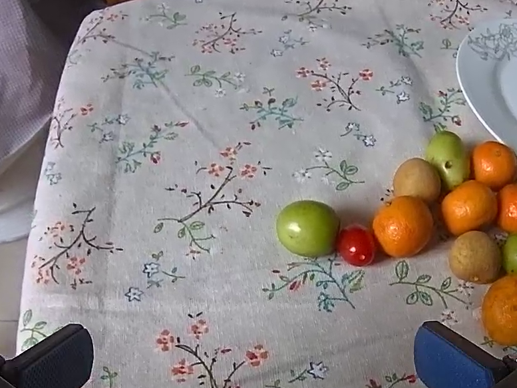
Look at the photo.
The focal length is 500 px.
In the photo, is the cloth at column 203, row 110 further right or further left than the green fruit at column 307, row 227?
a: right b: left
b: left
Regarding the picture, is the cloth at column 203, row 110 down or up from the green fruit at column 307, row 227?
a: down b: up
b: up
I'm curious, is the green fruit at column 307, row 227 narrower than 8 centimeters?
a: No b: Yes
b: Yes
